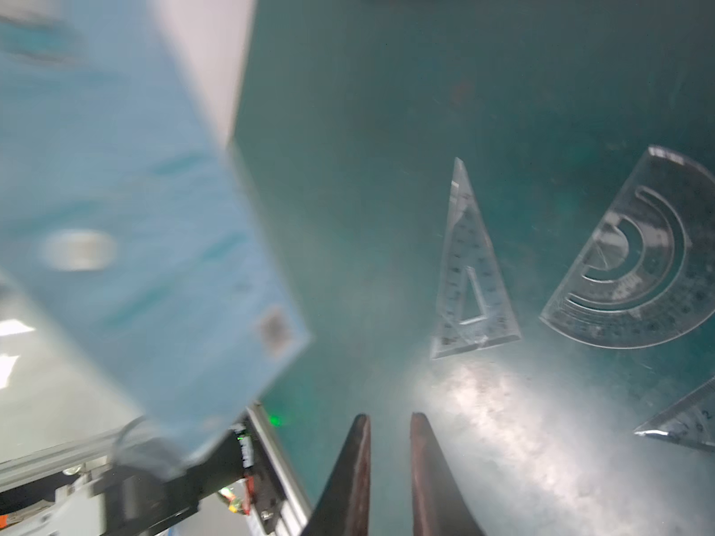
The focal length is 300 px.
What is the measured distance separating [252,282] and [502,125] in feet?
0.586

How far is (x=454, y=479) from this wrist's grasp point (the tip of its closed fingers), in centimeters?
3.0

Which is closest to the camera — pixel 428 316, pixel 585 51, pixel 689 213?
pixel 689 213

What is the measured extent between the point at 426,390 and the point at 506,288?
0.324 ft

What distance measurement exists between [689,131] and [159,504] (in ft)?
1.647

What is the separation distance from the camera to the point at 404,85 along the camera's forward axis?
251mm

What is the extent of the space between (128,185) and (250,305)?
0.066m

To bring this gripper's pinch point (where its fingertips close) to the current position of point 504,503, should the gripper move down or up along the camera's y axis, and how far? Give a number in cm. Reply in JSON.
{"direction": "down", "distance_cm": 9.3}

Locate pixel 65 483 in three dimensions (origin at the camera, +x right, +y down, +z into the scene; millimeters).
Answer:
(-283, 195, 327)

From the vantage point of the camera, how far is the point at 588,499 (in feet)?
0.511

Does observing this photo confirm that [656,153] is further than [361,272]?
No

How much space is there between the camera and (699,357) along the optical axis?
12.4 cm

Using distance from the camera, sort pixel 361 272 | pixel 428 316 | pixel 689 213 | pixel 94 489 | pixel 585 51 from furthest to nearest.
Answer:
pixel 94 489, pixel 361 272, pixel 428 316, pixel 585 51, pixel 689 213

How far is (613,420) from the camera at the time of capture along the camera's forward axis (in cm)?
14.8

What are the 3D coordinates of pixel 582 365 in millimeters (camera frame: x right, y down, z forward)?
(126, 50, 157)

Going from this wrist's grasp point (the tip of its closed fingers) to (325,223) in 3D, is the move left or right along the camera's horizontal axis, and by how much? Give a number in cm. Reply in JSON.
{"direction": "left", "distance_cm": 4.2}

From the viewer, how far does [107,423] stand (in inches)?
26.05

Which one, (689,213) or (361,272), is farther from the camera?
(361,272)

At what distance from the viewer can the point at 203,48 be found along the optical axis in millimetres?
462

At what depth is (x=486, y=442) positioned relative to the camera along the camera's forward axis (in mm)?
198

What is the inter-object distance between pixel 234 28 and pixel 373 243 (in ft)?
1.393

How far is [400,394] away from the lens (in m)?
0.252

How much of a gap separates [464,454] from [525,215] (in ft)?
0.525

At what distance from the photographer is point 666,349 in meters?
0.132

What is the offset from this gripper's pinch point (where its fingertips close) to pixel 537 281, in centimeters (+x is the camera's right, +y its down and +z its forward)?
(10.1, -4.1, 7.9)

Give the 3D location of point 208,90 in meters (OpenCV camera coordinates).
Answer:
(-0.231, -0.259, 0.489)
